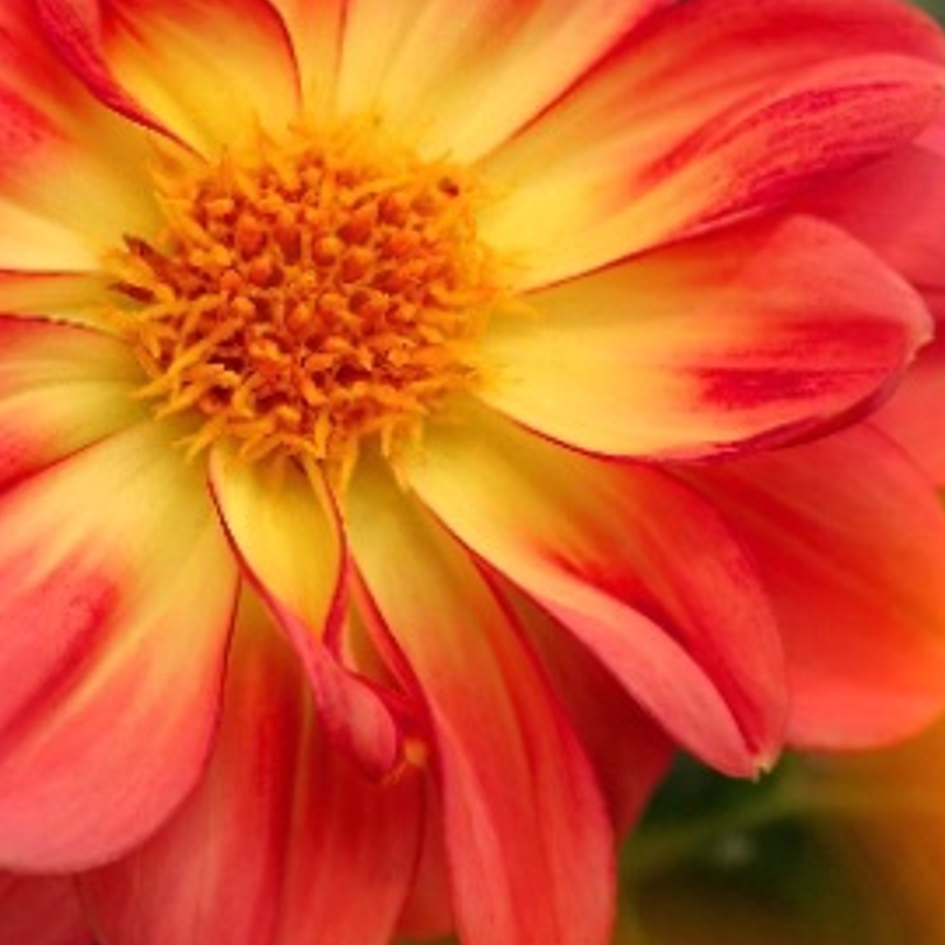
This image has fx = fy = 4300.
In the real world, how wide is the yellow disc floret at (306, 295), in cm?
About 2.4cm.
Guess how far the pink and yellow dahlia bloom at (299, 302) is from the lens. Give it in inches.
About 10.7in.
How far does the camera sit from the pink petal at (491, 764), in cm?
About 26.2cm.
